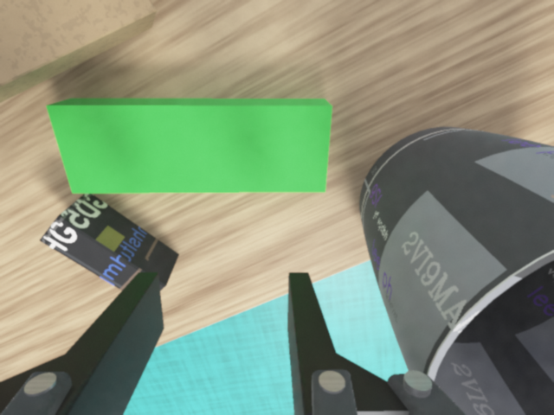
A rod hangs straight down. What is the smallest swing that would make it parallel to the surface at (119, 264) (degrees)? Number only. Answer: 89
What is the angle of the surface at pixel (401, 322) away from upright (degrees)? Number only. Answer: 2
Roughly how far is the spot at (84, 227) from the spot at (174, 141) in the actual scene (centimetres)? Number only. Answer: 5
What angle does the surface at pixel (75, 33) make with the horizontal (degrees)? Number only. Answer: 25
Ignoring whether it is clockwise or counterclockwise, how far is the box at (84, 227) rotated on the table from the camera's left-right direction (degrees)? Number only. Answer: 44
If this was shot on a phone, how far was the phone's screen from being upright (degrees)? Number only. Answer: 63
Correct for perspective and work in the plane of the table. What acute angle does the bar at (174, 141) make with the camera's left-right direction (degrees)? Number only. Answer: 0
